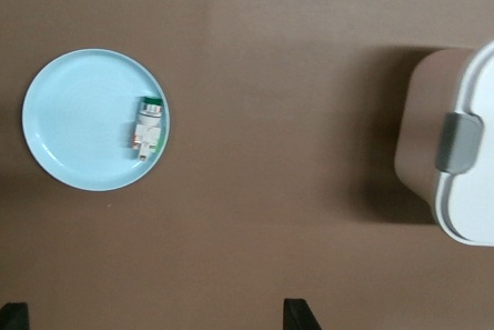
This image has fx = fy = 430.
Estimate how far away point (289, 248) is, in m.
0.636
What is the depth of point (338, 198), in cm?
62.3
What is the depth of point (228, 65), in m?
0.562
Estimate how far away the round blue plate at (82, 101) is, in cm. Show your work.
Actual size ≈ 18.6 cm
Opposite edges: (22, 120), (169, 120)
Apparent size = 169 − 22 = 147 px
Distance = focal length × actual size / apparent size = 430 × 18.6 / 147 = 54.4 cm
